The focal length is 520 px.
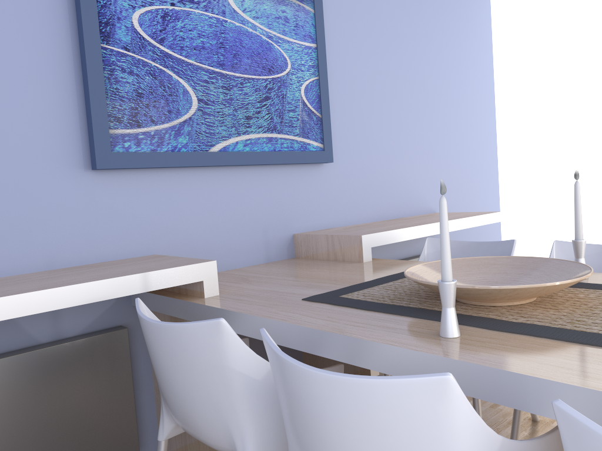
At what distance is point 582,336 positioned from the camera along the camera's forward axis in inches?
42.3

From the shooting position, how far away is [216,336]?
1171 mm

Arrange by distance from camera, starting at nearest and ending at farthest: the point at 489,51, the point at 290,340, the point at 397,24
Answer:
the point at 290,340 → the point at 397,24 → the point at 489,51

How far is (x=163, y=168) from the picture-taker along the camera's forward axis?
2177 mm

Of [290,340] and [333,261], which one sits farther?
[333,261]

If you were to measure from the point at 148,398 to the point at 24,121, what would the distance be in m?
1.17

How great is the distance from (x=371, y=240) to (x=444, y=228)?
1239 mm

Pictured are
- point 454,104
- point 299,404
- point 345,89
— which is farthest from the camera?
point 454,104

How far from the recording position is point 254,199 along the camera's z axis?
2.49m

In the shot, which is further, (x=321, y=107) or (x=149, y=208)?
(x=321, y=107)

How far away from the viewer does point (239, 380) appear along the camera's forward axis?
1194 mm

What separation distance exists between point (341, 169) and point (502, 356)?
199 cm

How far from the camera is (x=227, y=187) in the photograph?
7.85 ft

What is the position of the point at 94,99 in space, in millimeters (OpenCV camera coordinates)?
(-756, -463, 1914)

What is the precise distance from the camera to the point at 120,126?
198 cm

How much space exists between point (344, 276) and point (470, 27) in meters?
2.67

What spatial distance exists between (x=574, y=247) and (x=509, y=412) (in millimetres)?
1033

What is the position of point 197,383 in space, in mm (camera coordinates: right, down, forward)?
(-244, 373, 1232)

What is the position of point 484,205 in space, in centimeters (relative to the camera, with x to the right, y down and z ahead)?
(139, -15, 396)

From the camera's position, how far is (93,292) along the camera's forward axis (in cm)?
153

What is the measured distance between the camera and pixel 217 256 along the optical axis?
235cm

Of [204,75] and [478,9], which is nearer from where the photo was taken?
[204,75]

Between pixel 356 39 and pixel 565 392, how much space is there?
2515mm
